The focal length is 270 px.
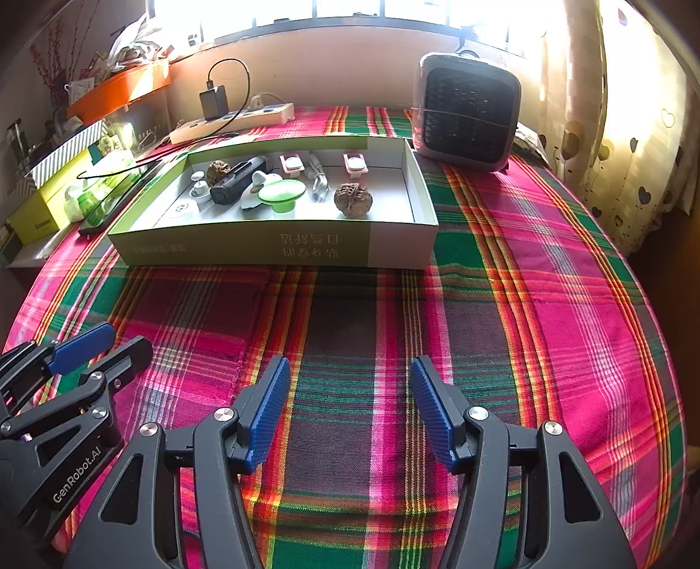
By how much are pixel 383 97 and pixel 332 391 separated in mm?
587

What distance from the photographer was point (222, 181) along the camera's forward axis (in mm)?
209

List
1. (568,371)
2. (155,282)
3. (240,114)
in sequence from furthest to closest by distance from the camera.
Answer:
1. (240,114)
2. (155,282)
3. (568,371)

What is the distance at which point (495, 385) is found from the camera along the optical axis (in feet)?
0.383

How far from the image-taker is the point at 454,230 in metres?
0.191

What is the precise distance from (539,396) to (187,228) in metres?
0.225

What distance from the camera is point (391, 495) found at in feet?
0.289

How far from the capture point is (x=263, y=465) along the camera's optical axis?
0.096 metres

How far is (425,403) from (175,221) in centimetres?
24.8

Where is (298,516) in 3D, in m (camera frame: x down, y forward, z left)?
(0.091, 0.081, 0.020)

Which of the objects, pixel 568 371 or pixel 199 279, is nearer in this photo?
pixel 568 371

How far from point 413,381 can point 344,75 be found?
1.956 feet

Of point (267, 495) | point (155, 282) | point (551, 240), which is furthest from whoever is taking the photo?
point (551, 240)

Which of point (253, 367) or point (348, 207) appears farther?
point (348, 207)

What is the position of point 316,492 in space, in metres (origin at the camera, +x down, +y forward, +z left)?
(0.083, 0.089, 0.013)

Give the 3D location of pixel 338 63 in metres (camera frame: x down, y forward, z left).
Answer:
(-0.483, 0.412, 0.020)

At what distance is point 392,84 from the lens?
438 millimetres

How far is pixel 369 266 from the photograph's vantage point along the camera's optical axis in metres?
0.163

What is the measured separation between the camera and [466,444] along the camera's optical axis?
0.065 meters

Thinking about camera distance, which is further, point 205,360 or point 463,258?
point 463,258

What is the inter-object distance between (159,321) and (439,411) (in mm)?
166

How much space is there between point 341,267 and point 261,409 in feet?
0.353

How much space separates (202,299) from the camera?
0.502 ft
